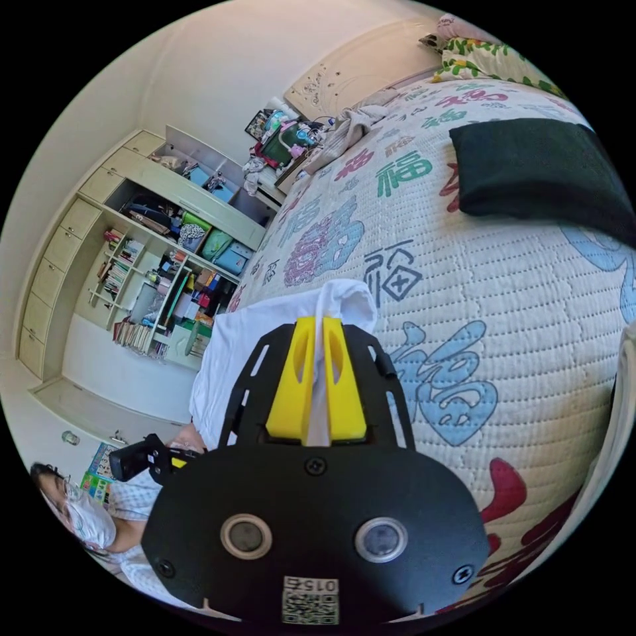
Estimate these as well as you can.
Q1. Depth check: which is nearer the camera, the point at 257,390 or the point at 454,208?
A1. the point at 257,390

Q2. What's the depth to the point at 273,426 in millimetres?
A2. ~60 mm

Q3. The point at 258,169 and the point at 454,208: distance in millimetres?
A3. ~2038 mm

Q4. Depth of the point at 456,265 from the viewer in millimetres?
A4. ~123 mm

Q5. Is the point at 258,169 or is the point at 405,339 the farther one from the camera?
A5. the point at 258,169

Q6. Quick check: how far is the point at 405,339 from the point at 456,265 in millimetres?
A6. ~75 mm

